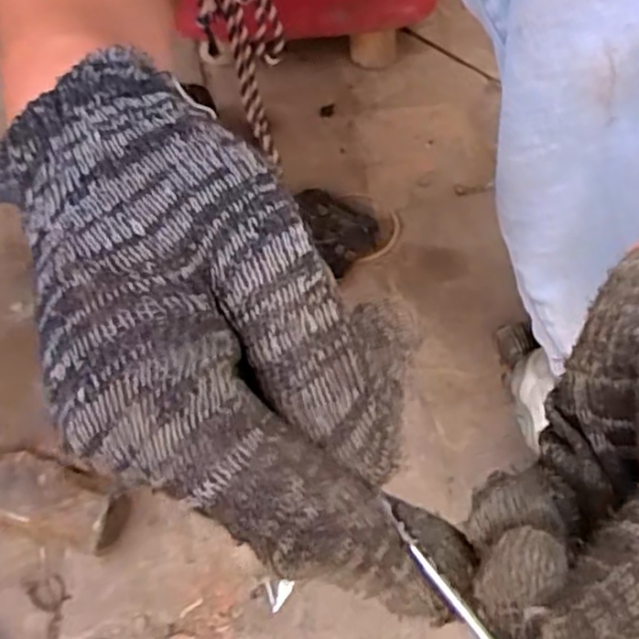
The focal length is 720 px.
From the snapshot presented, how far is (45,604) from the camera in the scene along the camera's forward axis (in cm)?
46.5

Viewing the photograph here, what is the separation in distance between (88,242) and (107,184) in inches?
0.56

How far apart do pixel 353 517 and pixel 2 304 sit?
0.48 meters

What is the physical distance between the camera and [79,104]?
18.0 centimetres

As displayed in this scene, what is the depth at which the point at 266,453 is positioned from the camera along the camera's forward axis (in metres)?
0.16

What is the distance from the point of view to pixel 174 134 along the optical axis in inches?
6.86

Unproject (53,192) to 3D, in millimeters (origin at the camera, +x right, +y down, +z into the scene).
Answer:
(-62, -32, 176)

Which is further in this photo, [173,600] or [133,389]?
[173,600]

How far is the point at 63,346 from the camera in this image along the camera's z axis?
16.5 cm

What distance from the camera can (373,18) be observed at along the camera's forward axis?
1.970ft

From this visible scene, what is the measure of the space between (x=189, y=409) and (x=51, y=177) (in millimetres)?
67

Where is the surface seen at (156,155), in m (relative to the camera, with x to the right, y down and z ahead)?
(-0.038, -0.040, 0.171)

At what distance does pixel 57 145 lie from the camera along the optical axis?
178 millimetres

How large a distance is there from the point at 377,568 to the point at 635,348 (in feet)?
0.27

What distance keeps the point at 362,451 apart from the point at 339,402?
0.041ft

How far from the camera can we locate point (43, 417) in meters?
0.52

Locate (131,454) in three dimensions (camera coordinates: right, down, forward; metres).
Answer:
(-0.037, 0.025, 0.160)

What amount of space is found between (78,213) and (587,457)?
0.463 ft

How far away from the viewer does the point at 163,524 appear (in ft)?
1.58
